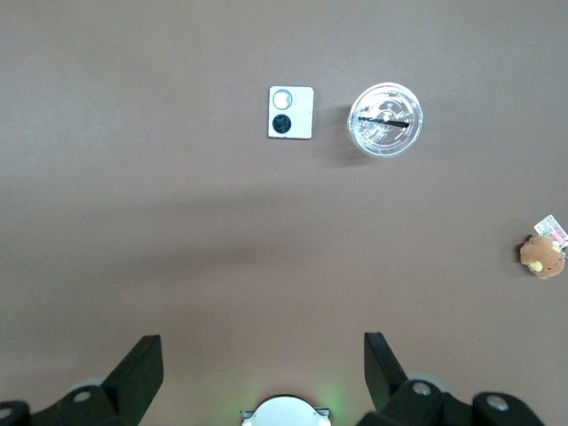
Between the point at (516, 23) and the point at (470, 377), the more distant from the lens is the point at (470, 377).
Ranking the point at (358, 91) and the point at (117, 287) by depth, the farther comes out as the point at (117, 287).
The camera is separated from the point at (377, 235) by 64 cm.
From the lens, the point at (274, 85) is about 58 cm away.
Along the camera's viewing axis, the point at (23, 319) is 70 cm out.
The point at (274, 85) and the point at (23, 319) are 69 cm apart.
